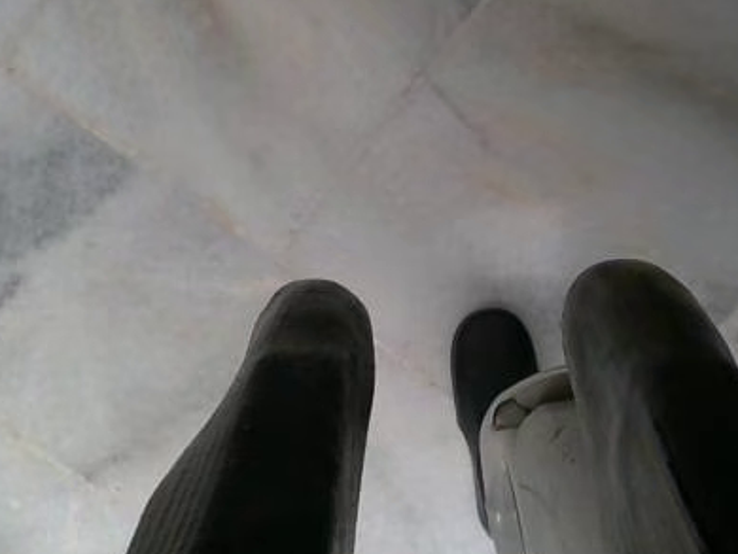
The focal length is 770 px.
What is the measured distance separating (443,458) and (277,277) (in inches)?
8.10

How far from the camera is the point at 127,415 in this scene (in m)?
0.662

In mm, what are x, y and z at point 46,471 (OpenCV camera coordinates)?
(-275, 167, 672)

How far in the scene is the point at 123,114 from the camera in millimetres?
643

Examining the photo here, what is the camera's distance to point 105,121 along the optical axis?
0.644 m

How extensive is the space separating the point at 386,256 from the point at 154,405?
23.4cm

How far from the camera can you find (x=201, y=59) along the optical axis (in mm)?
635

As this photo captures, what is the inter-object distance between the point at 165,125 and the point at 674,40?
1.378 feet

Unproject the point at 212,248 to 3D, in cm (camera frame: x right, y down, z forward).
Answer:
(-12.8, -2.3, 64.5)

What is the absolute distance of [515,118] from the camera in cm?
62.1

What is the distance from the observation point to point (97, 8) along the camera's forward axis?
25.13 inches

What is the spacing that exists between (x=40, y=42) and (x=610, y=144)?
472 millimetres

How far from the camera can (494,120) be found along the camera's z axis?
0.623 metres

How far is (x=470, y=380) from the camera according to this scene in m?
0.601

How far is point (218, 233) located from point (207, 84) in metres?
0.122

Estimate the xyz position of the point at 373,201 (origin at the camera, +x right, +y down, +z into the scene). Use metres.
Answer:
(0.004, -0.061, 0.633)

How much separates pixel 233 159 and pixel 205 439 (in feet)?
1.908

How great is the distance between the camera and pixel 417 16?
62.1 centimetres
